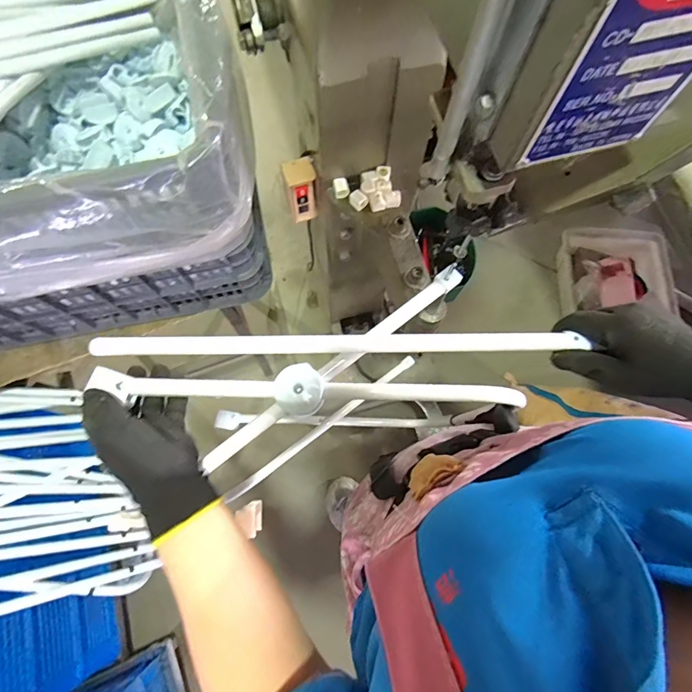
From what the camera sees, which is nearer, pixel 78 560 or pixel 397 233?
pixel 397 233

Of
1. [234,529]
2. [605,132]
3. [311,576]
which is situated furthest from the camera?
[311,576]

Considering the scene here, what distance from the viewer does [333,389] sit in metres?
0.412

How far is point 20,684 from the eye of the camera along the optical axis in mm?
836

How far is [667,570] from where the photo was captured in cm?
16.7

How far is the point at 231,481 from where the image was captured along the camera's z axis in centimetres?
144.4

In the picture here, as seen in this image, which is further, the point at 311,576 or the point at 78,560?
the point at 311,576

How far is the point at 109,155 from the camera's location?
0.604 meters

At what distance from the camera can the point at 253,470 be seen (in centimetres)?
147.5

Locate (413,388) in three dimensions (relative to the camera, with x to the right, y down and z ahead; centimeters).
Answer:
(6.7, 4.2, 41.7)

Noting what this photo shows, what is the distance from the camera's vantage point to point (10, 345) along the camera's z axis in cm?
78.7

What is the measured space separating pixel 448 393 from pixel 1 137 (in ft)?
2.298

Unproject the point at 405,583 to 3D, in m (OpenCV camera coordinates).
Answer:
(0.031, 0.124, 0.217)

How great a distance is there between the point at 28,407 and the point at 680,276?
218.3 centimetres

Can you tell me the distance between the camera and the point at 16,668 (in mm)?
842

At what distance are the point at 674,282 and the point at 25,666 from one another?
2.320 meters

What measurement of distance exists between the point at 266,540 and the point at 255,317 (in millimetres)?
766

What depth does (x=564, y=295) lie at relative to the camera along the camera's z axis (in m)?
1.548

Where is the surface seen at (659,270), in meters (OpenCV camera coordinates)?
(1.254, -0.303, 1.666)

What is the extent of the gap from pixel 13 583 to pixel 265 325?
3.354 ft

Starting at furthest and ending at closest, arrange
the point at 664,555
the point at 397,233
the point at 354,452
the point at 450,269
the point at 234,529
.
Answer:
the point at 354,452 → the point at 397,233 → the point at 450,269 → the point at 234,529 → the point at 664,555

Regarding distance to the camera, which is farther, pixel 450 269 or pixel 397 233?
pixel 397 233

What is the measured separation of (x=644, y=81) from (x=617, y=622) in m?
0.221
